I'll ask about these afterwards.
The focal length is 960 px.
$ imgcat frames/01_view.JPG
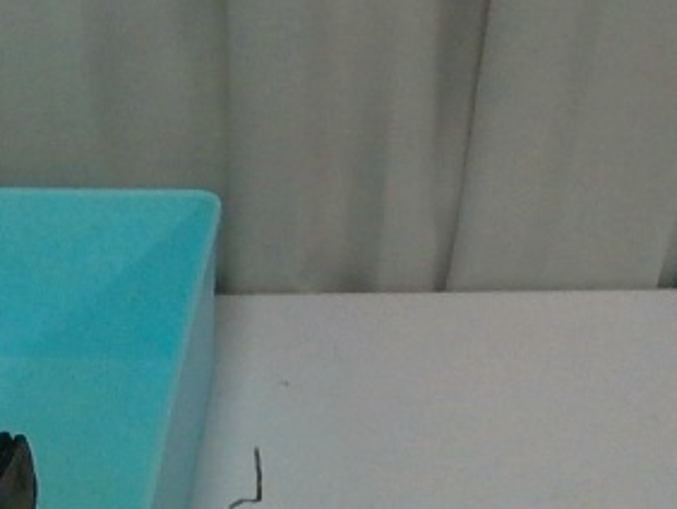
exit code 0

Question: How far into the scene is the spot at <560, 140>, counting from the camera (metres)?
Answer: 0.50 meters.

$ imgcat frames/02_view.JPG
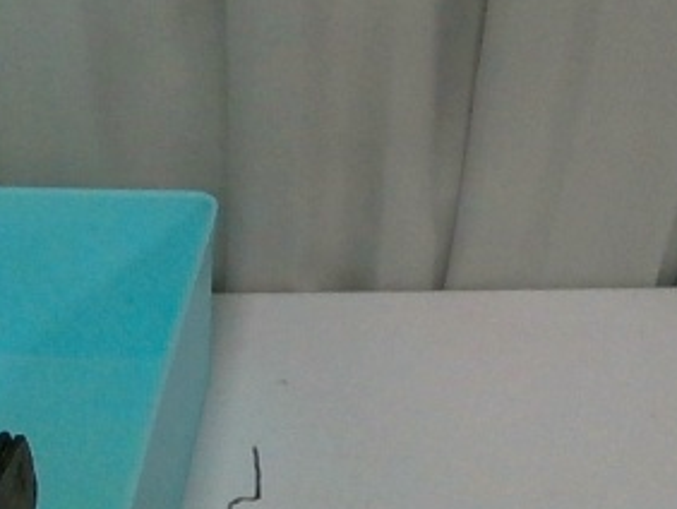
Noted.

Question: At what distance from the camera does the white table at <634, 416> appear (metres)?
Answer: 0.48 meters.

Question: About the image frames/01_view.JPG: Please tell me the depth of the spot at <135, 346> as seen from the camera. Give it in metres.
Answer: 0.50 meters.

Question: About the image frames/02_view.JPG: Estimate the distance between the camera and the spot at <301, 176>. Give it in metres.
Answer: 0.51 meters.

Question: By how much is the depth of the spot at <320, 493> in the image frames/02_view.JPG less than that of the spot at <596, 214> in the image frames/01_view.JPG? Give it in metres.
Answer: 0.10 meters.

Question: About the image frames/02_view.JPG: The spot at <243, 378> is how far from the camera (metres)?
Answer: 0.50 meters.

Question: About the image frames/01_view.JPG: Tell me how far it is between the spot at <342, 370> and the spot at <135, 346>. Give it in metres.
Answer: 0.11 meters.

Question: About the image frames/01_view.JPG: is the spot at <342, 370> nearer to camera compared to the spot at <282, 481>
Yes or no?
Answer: No.

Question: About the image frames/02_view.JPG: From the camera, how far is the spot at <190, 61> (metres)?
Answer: 0.47 meters.

